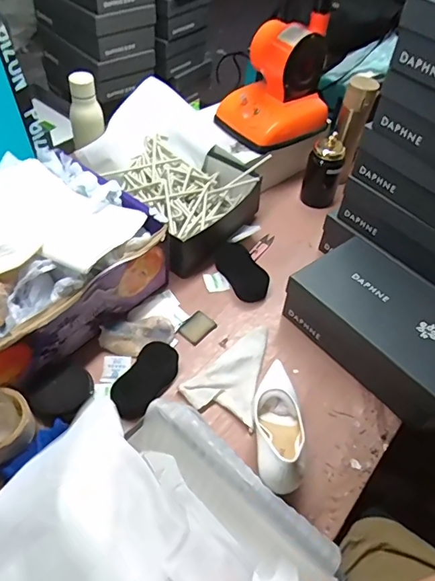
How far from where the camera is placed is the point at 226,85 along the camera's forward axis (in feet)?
4.346

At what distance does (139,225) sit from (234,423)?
1.161 ft

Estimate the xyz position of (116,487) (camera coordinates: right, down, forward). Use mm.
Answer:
(-80, 156, 361)

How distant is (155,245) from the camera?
2.512 ft

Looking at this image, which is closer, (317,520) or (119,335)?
(317,520)

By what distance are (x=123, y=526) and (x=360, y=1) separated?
1.379 metres

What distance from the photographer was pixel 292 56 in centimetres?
89.7

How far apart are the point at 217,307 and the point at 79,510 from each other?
0.511m

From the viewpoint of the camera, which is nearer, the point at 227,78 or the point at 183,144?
the point at 183,144

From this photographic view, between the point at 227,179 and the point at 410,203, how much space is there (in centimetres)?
39.9

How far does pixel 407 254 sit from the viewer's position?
780mm

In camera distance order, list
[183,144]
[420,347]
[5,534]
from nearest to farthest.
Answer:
[5,534] → [420,347] → [183,144]

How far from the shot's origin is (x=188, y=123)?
1017 millimetres

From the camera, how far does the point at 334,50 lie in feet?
3.909

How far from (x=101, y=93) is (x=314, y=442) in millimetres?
915

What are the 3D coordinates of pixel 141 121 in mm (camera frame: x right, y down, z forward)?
(-168, -375, 1013)

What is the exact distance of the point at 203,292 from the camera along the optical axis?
0.852 meters

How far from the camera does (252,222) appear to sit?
0.965m

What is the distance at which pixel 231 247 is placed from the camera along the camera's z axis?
90.4 cm

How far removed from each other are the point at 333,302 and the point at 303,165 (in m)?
0.437

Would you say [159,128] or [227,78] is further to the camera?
[227,78]

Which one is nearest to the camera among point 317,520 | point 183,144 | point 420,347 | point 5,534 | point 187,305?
point 5,534

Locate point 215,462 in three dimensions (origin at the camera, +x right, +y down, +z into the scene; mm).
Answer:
(-3, 210, 556)
